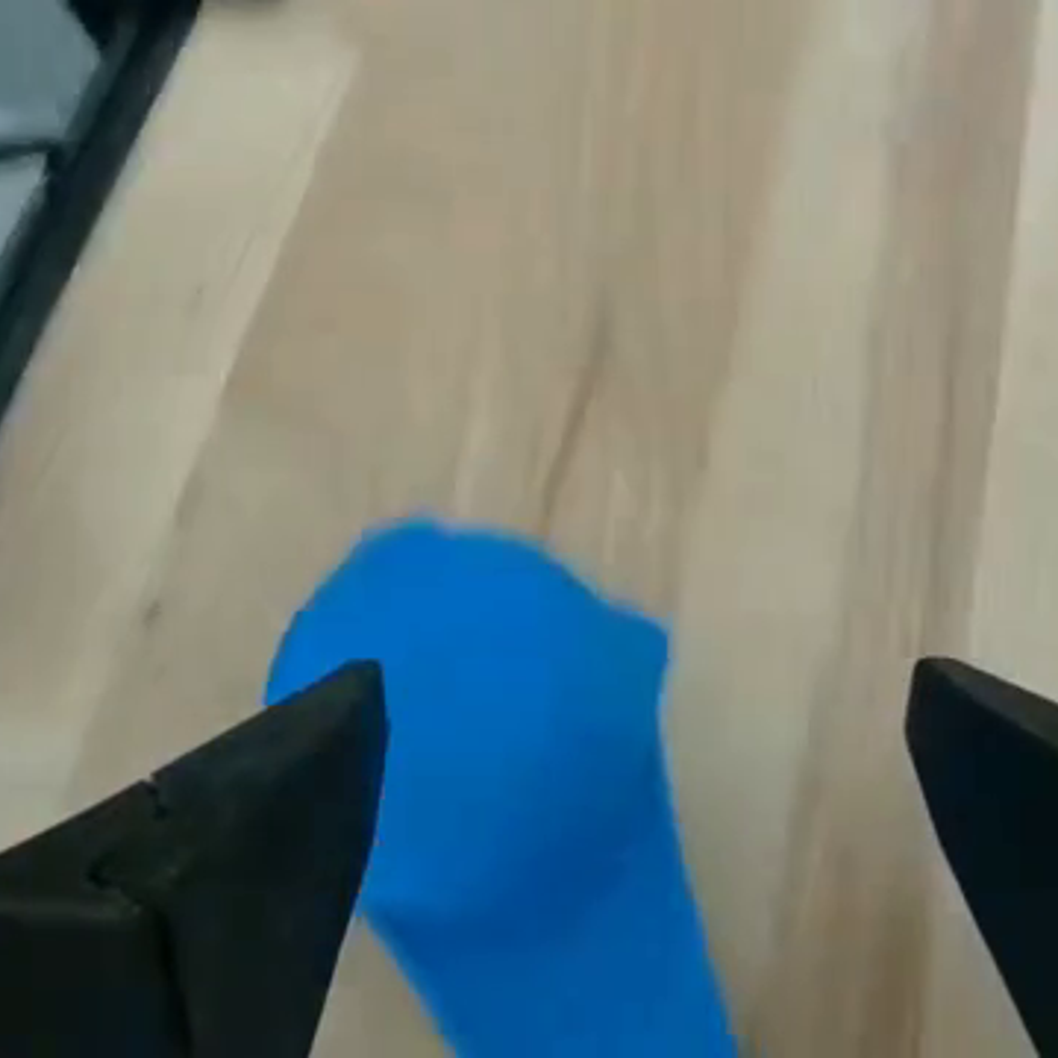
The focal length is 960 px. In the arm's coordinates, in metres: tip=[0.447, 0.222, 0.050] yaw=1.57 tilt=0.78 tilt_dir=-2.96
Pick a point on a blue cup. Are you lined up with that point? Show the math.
Blue cup: at (489, 780)
Spot straight below the gripper: (666, 753)
Error right in the picture ~ -0.024 m
Error up in the picture ~ -0.005 m
Picture right, in the arm's axes = (cos(yaw), sin(yaw)) = (cos(1.57), sin(1.57)) = (0.001, 1.000)
Picture up, in the arm's axes = (-sin(yaw), cos(yaw)) = (-1.000, 0.001)
Move = error right * picture right + error up * picture up = -0.024 * (0.001, 1.000) + (-0.005) * (-1.000, 0.001) = (0.005, -0.024) m
Target = tip + move = (0.447, 0.222) + (0.005, -0.024) = (0.452, 0.198) m
Distance to move = sqrt(0.005**2 + (-0.024)**2) = 0.025 m
Lined up (within 0.02 m)? 0.025 >= 0.02, so no
